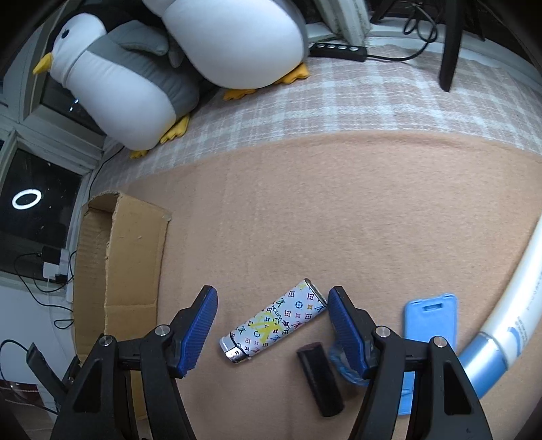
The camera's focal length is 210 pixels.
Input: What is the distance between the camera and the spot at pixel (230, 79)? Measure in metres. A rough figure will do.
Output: 0.17 m
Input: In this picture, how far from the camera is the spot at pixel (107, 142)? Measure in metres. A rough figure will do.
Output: 0.42 m
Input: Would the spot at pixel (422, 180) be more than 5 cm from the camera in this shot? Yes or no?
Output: yes
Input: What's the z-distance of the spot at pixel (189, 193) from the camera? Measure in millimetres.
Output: 196 mm
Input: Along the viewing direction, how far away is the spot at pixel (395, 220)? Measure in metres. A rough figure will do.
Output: 0.11 m
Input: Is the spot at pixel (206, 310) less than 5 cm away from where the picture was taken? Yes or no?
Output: no
